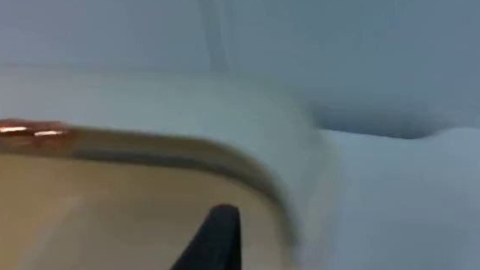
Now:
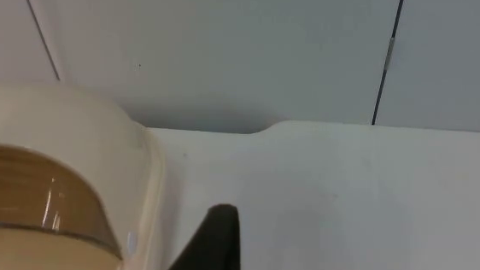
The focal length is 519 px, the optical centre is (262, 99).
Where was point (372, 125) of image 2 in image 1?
out of view
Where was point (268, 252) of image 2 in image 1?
out of view
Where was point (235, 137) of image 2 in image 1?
[399, 143]
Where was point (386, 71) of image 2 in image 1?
out of view
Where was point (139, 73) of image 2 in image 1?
[299, 71]
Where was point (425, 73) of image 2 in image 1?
out of view
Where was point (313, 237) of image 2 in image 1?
out of view
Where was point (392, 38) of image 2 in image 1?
out of view
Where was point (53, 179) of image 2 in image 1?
[251, 181]
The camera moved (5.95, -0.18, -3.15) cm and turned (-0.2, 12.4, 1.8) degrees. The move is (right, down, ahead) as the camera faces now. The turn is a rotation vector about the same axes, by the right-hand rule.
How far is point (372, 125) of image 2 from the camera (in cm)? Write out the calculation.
In image 1: out of view, so can't triangulate
Estimated depth: about 66.2 cm
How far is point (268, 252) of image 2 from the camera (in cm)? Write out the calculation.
In image 1: out of view, so can't triangulate
Estimated depth: about 53.5 cm
